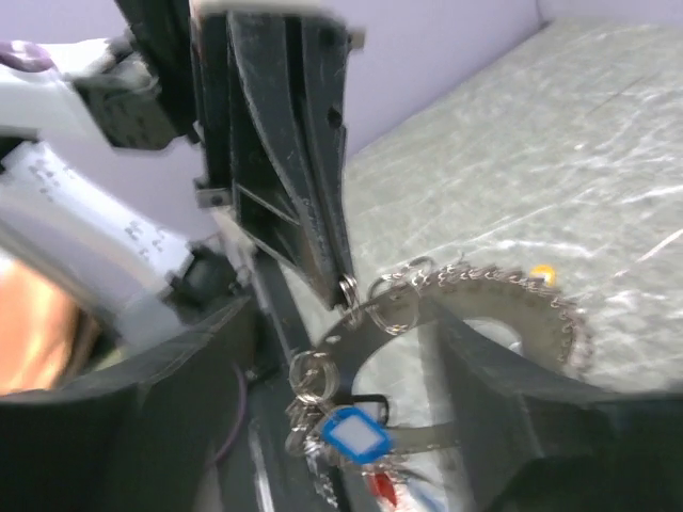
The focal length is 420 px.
Input: Which side of the yellow tag at [546, 269] is its far side from the gripper, left or right, as the camera sees it? Format: JSON
Output: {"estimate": "right"}
Input: To set a cup at the far left of the pair in the image, next to which object should it go, the yellow tag at [546, 269] or the blue key tag at [349, 431]? Format: JSON
Output: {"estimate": "the blue key tag"}
Input: Sorting the yellow tag at [546, 269] and the blue key tag at [349, 431] by pixel row counted from the top, largest first, which ends up first in the list: the yellow tag at [546, 269] or the blue key tag at [349, 431]? Format: JSON
Output: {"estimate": "the blue key tag"}
